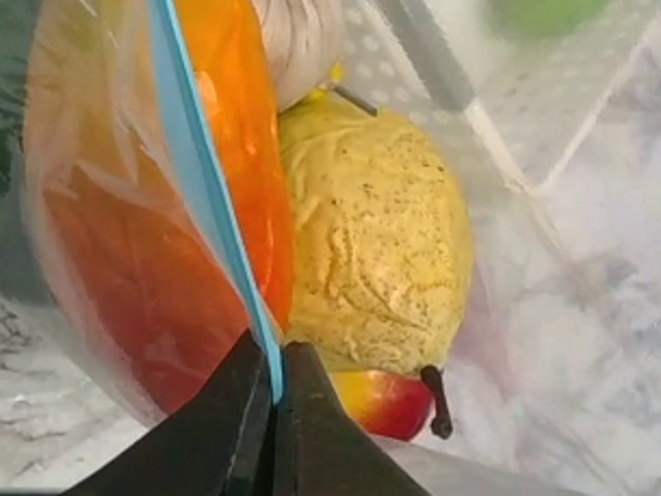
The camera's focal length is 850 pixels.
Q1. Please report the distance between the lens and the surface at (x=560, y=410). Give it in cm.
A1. It's roughly 55.7 cm from the lens.

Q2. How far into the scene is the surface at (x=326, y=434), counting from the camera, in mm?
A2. The camera is 98 mm from the surface at (x=326, y=434).

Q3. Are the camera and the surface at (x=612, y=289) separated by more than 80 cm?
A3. No.

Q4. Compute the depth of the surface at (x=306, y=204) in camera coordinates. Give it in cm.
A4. 19.6 cm.

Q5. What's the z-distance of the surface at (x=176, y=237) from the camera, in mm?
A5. Maybe 149 mm.

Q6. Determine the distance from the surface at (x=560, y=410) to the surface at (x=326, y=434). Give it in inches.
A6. ~19.3 in

